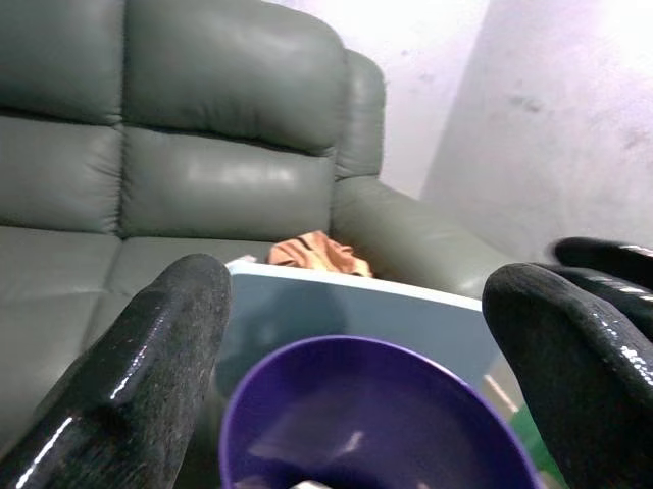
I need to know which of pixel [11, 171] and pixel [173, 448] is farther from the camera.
pixel [11, 171]

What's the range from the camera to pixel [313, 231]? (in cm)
104.3

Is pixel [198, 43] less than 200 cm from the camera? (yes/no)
Yes.

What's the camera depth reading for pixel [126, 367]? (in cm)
5.8

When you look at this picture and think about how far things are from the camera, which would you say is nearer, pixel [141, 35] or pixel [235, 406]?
pixel [235, 406]

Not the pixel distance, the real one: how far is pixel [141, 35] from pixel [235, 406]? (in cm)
83.6

